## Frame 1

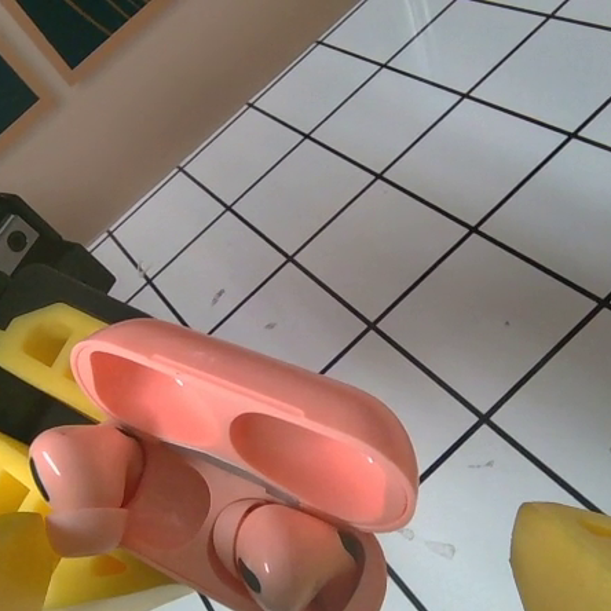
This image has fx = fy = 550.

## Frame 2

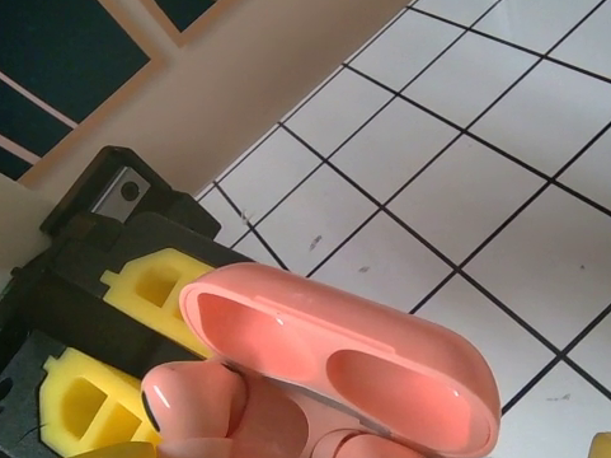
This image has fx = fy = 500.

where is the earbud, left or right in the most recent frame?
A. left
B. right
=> A. left
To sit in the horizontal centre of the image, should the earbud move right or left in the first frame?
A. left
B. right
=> B. right
